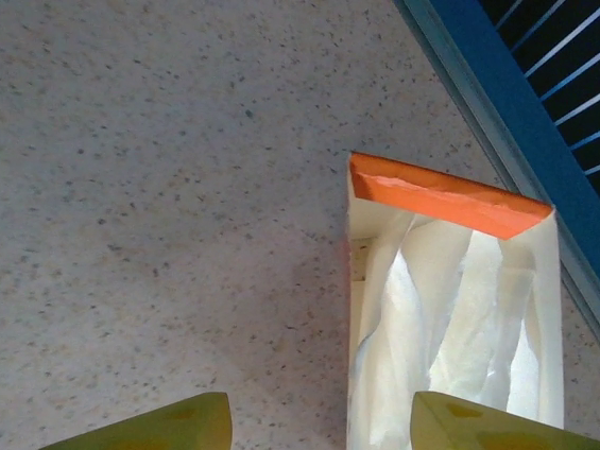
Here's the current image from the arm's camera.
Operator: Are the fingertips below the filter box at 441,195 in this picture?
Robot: Yes.
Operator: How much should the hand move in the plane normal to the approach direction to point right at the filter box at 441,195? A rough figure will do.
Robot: Shift 3 cm to the right and 4 cm up.
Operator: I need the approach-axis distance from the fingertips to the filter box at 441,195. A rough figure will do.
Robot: About 3 cm.
